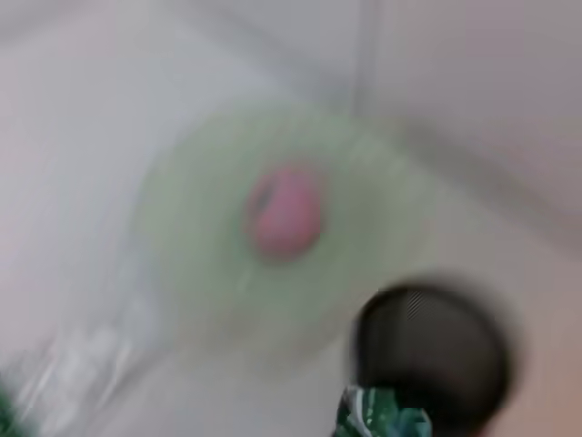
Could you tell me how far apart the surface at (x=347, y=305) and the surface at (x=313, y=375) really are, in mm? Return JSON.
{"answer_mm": 55}
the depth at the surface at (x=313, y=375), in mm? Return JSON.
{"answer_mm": 352}
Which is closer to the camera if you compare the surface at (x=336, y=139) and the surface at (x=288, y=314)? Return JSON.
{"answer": "surface at (x=288, y=314)"}
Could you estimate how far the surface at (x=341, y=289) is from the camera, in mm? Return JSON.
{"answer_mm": 388}
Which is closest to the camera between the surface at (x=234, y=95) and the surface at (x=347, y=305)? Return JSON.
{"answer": "surface at (x=347, y=305)"}
